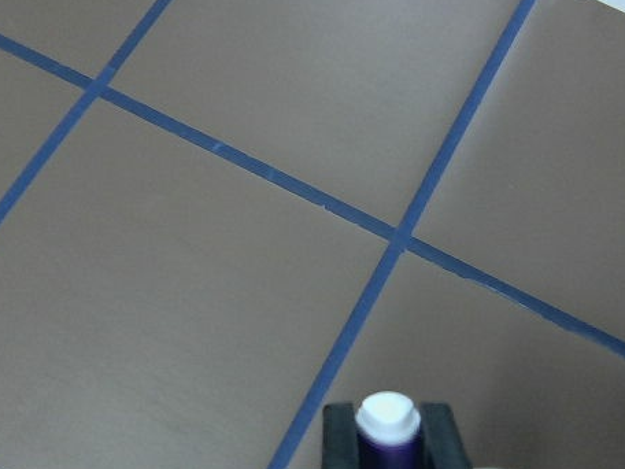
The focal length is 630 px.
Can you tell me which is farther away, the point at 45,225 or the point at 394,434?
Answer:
The point at 45,225
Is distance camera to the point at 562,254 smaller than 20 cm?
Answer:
No
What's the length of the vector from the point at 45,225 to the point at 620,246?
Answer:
Around 37.6 cm
